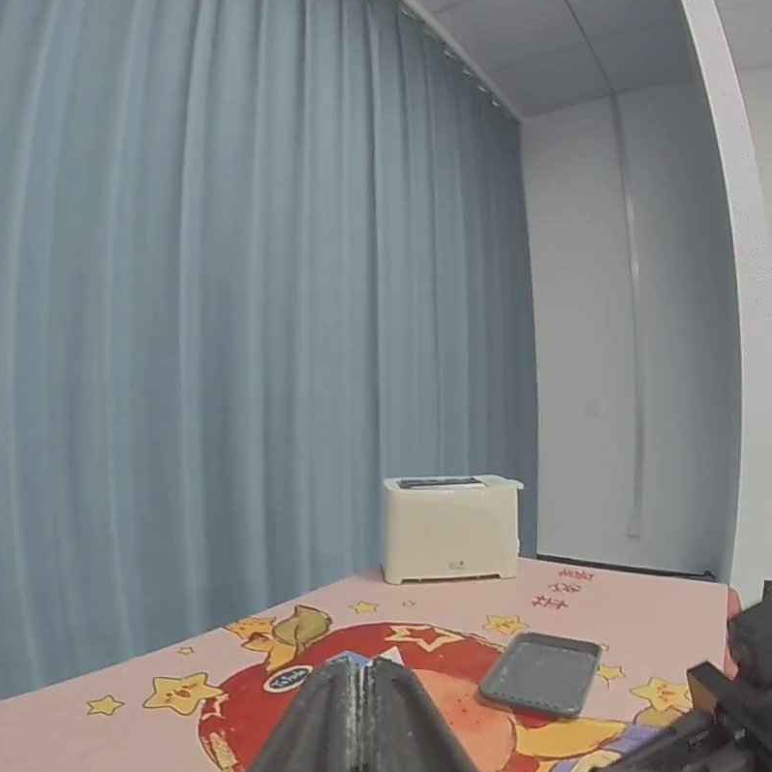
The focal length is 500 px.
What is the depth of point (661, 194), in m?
2.37
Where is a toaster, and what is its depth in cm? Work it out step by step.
Position in the image: (446, 524)
Edge pixels: (384, 531), (517, 526)
Size in the image = √((517 - 384)² + (531 - 526)²) = 133 px
Actual size ≈ 22.0 cm
Distance = focal length · actual size / size in the image = 500 · 22.0 / 133 = 82.7 cm
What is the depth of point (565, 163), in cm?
270.4
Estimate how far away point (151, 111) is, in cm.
105.2
